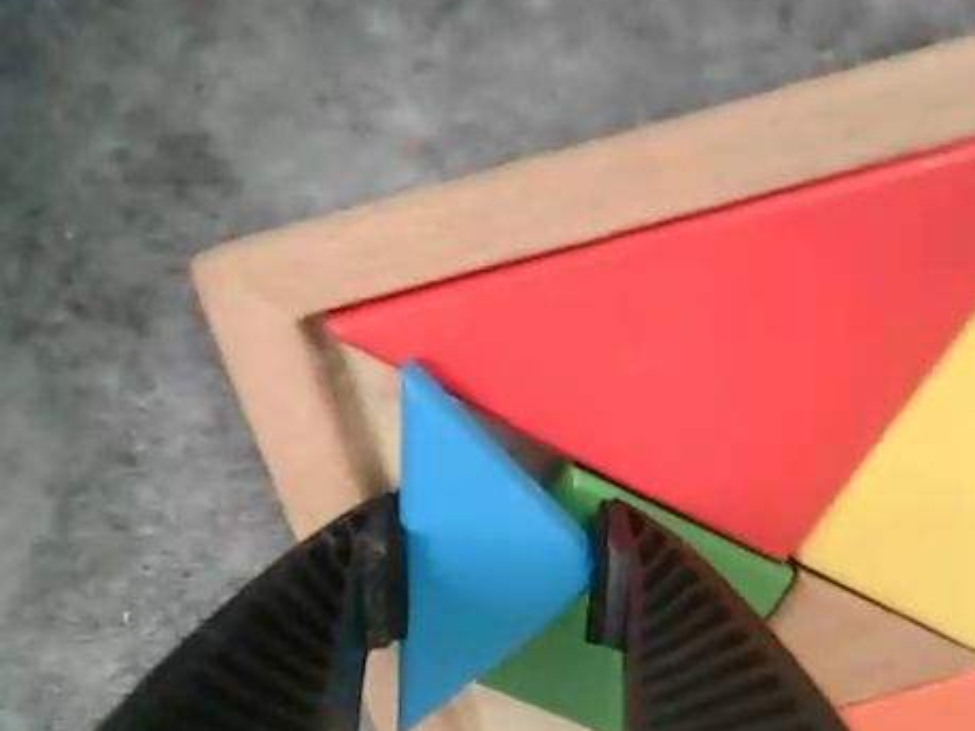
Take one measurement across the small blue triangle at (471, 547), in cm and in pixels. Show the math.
Real size ≈ 2.1 cm
Opposite edges: (408, 547), (586, 548)
Size in pixels = √((586 − 408)² + (548 − 547)²) = 178 px
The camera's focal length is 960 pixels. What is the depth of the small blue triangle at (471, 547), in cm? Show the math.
Distance from the camera = focal length × real size / size in pixels = 960 × 2.1 / 178 = 11.3 cm
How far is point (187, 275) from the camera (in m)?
0.123
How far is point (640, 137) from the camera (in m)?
0.111
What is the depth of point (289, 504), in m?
0.125
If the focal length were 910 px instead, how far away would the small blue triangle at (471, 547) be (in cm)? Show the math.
Distance from the camera = focal length × real size / size in pixels = 910 × 2.1 / 178 = 10.7 cm
